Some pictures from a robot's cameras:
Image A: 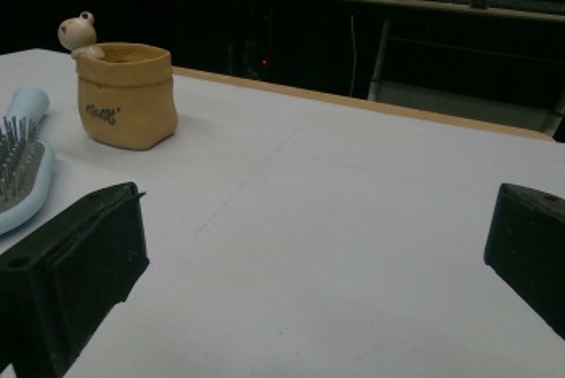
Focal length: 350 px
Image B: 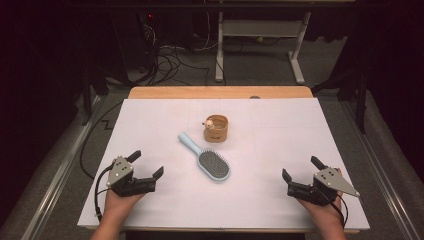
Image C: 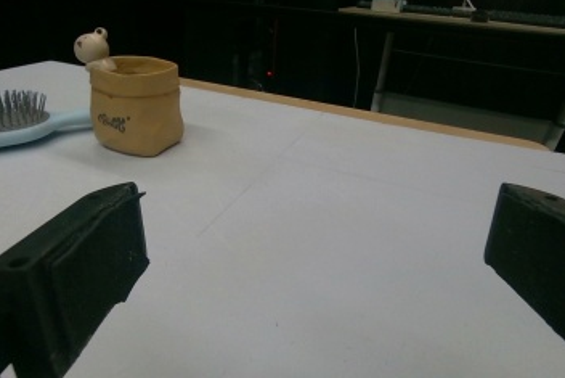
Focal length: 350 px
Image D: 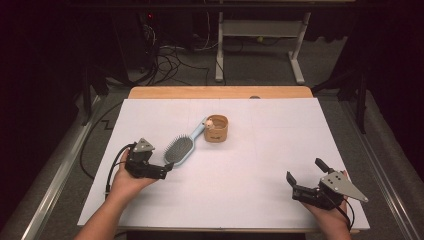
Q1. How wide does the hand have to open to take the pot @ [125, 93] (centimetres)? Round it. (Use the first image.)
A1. 8

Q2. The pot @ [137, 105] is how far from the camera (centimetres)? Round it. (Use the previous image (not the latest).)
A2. 30

